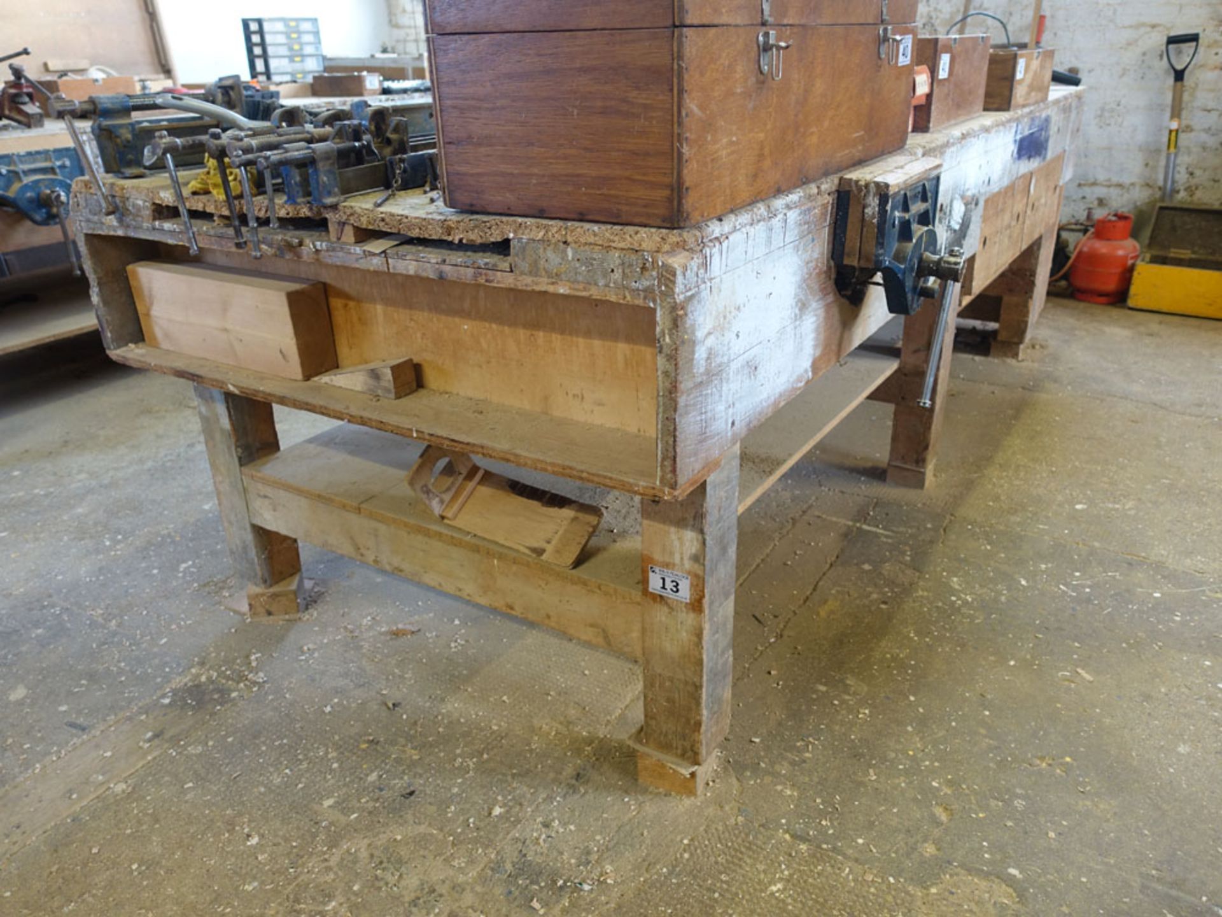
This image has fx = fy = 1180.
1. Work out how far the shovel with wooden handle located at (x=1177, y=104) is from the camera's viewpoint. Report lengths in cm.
About 468.2 centimeters from the camera.
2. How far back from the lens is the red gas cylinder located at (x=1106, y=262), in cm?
About 466.3 centimeters from the camera.
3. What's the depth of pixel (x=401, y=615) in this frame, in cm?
It's about 253.8 centimeters away.
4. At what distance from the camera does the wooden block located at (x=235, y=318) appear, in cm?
198.6 centimeters.
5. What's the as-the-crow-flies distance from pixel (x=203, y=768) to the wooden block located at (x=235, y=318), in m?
roughly 0.796 meters
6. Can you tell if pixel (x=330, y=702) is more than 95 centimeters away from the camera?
Yes.
